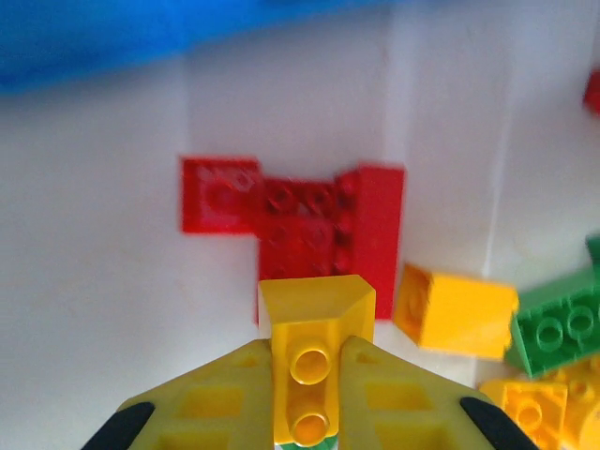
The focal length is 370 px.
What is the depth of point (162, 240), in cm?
16.8
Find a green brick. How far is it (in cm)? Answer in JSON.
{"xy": [555, 327], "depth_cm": 16.9}
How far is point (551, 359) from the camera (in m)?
0.169
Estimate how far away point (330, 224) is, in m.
0.154
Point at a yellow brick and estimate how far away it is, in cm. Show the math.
Location: (448, 313)
Opposite edges: (447, 351), (463, 276)
Size in pixels = sqrt((463 - 447)^2 + (351 - 276)^2) = 77 px
Physical size ≈ 3.2 cm
Depth = focal length * physical size / size in pixels = 370 * 3.2 / 77 = 15.4 cm
